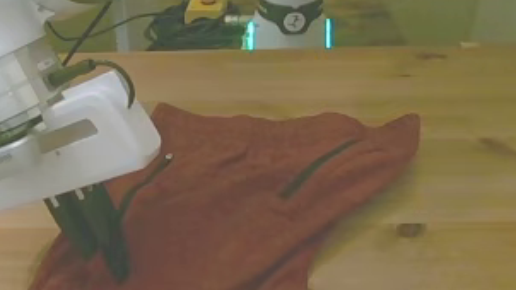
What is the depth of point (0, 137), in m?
0.56
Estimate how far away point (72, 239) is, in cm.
59.8
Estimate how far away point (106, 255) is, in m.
0.59
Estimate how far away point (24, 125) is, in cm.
54.6
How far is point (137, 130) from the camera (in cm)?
52.7
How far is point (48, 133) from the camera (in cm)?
55.5
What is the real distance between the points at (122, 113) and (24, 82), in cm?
8.2
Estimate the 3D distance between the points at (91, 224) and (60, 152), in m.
0.07
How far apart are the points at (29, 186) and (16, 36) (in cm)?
13.6
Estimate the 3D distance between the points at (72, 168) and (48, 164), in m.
0.02
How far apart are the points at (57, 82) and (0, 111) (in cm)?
5.0
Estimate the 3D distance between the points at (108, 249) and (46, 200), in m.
0.07
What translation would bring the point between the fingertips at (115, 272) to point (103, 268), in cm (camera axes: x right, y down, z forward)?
-1.0, -0.4, -0.3
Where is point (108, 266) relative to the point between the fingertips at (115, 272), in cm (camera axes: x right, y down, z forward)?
-0.4, -0.8, -1.5
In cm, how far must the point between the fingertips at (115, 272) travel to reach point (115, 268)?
2.0
